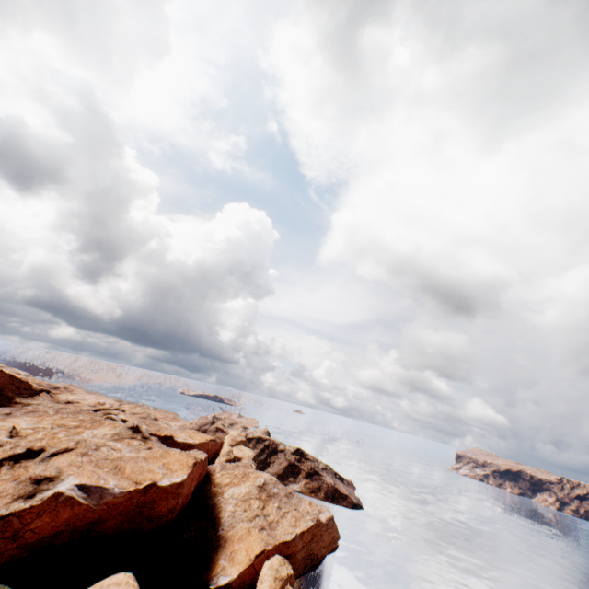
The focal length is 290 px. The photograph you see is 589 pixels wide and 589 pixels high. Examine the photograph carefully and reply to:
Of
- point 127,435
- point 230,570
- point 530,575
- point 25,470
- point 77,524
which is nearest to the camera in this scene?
point 77,524

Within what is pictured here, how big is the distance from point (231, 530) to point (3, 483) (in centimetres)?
2887

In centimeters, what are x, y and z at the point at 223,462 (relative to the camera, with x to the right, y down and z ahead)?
(-1667, 3924, 6881)

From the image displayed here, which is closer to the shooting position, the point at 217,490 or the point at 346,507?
the point at 217,490

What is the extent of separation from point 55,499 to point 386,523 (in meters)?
73.9

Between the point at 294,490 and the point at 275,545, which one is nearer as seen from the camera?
the point at 275,545

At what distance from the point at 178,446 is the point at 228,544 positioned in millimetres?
31784

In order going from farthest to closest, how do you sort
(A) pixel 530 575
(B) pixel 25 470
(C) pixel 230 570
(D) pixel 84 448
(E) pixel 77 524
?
(A) pixel 530 575 → (D) pixel 84 448 → (C) pixel 230 570 → (B) pixel 25 470 → (E) pixel 77 524

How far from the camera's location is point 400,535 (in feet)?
222

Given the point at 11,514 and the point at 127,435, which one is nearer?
the point at 11,514

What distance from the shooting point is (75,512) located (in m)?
28.3

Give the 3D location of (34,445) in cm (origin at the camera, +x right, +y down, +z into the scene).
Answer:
(-3192, 1859, 3616)

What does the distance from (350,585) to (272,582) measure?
18.9 meters

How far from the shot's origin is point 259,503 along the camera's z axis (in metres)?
50.5

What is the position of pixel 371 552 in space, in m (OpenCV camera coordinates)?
(14.68, 49.31, 56.25)

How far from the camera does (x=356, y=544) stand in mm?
58000

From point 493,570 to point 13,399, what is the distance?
105625 millimetres

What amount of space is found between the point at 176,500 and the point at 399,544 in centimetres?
5164

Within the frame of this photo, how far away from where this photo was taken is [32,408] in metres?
52.7

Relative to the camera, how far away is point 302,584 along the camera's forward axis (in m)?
42.1

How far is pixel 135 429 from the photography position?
2201 inches

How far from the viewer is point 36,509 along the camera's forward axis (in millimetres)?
26078

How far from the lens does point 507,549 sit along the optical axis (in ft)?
246
